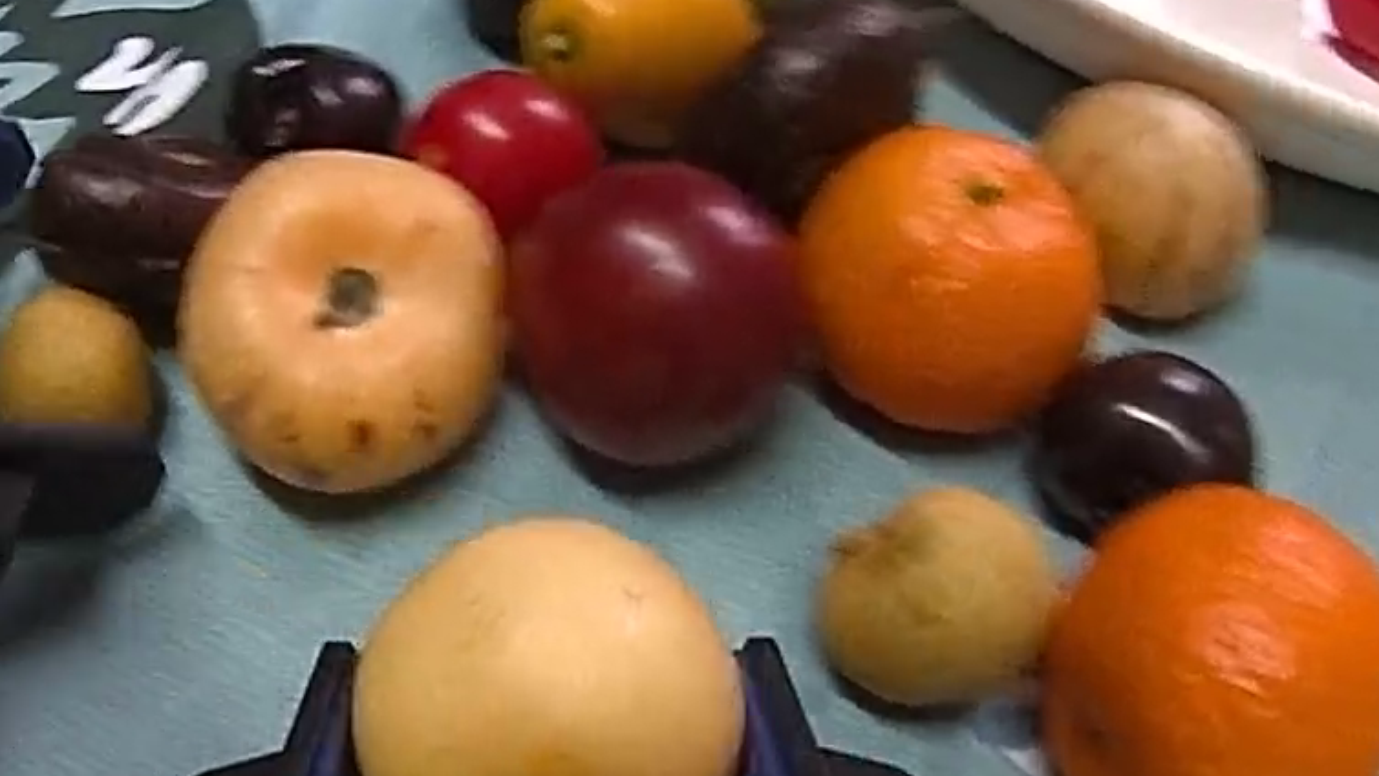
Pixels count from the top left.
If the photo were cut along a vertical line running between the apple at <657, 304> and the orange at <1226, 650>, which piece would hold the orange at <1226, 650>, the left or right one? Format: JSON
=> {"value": "right"}
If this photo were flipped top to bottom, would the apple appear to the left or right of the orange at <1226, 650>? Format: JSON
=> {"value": "left"}
